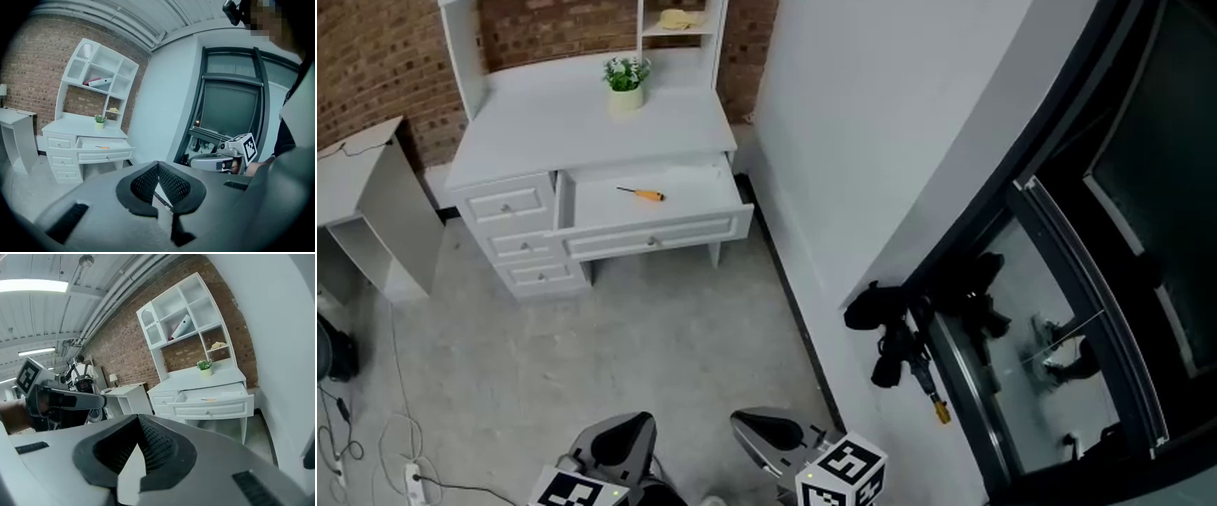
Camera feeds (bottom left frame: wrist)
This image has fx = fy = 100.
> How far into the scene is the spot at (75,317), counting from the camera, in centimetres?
186.0 centimetres
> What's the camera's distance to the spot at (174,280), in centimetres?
116.6 centimetres
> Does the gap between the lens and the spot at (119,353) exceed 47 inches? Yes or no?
yes
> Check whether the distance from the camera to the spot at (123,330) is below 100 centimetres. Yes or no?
no
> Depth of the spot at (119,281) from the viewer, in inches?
43.8 inches
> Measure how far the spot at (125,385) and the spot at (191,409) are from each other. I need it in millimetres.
2047 millimetres
